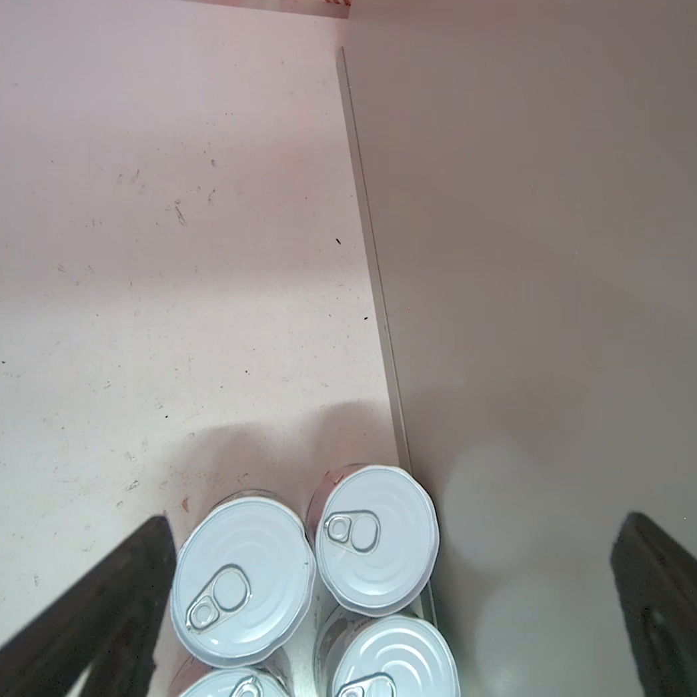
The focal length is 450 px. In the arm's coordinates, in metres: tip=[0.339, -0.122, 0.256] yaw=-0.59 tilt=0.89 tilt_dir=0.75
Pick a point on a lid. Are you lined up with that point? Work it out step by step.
Lid: at (377, 528)
Going straight down, the gripper lands at: (290, 508)
Error right in the image ≈ 0.046 m
Error up in the image ≈ -0.010 m
Image right, in the arm's axes = (cos(yaw), sin(yaw)) = (cos(-0.59), sin(-0.59)) = (0.831, -0.556)
Image up, in the arm's axes = (-sin(yaw), cos(yaw)) = (0.556, 0.831)
Move = error right × image right + error up × image up = 0.046 × (0.831, -0.556) + (-0.010) × (0.556, 0.831) = (0.033, -0.034) m
Target = tip + move = (0.339, -0.122) + (0.033, -0.034) = (0.372, -0.156) m
Length of the move = √(0.033² + (-0.034)²) = 0.047 m
Lined up (within 0.02 m)? 0.047 ≥ 0.02, so no
